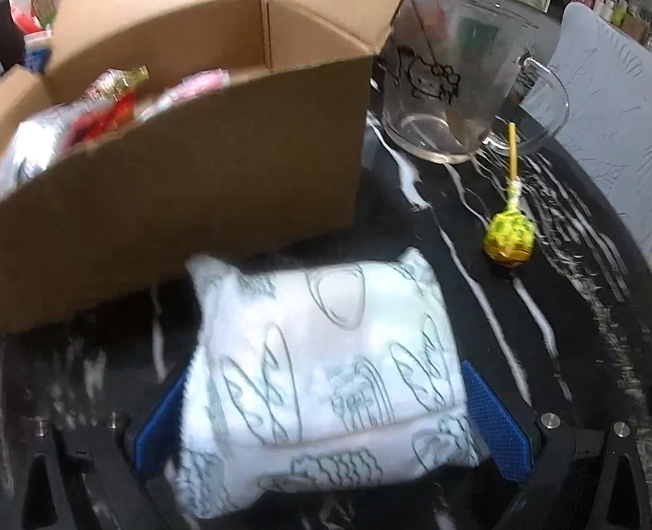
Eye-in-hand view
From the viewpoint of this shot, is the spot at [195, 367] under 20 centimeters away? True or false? true
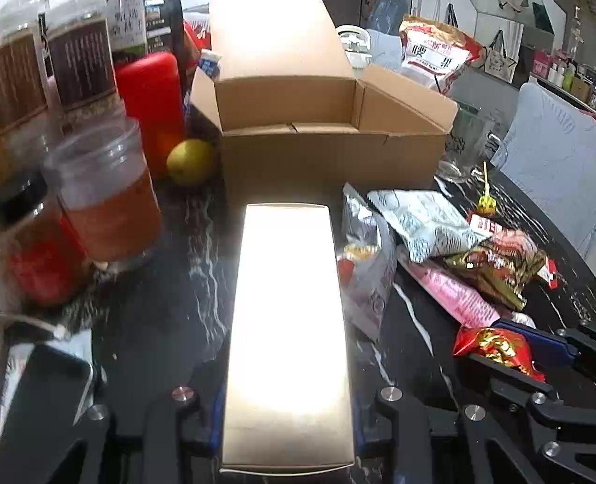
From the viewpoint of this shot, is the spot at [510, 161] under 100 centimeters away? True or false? true
